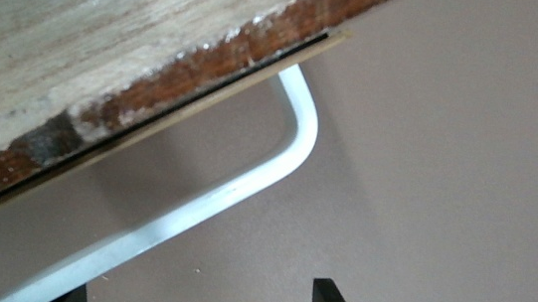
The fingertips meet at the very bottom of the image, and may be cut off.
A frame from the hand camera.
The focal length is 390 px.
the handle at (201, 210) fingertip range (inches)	2
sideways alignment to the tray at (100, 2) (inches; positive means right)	-2
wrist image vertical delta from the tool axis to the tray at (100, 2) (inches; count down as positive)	-5
